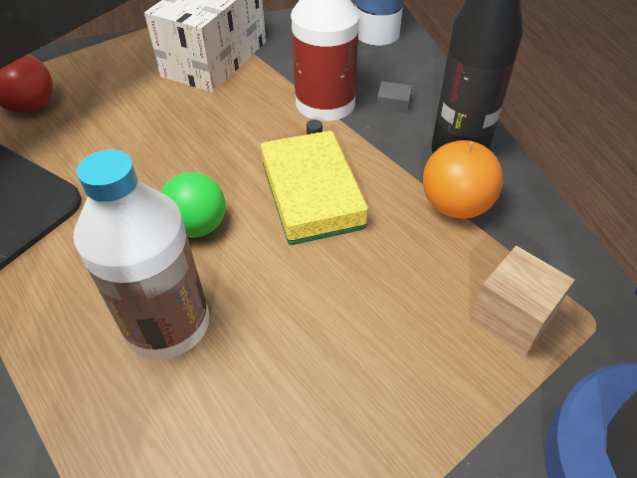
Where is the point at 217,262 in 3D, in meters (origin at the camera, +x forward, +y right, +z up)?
(0.489, -0.087, -0.020)

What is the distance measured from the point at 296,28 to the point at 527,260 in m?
0.315

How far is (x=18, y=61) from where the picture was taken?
590 mm

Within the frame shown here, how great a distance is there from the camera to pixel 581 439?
0.348 m

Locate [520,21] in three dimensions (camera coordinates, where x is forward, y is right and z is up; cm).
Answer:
(46.1, 16.9, 18.2)

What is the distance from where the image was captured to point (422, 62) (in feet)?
2.271

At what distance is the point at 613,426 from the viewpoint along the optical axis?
0.341 meters

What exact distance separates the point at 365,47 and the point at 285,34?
108mm

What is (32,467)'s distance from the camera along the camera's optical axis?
380 millimetres

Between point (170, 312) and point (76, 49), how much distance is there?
0.473m

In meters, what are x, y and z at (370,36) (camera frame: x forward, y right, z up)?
(0.711, 0.067, 0.258)

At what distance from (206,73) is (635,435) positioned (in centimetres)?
53.4

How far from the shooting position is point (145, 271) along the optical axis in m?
0.352

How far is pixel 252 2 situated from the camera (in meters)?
0.661

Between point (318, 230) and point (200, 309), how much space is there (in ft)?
0.418

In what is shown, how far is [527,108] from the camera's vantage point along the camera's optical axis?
1.970 metres

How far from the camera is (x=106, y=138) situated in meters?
0.598

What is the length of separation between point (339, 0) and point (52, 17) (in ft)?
0.855
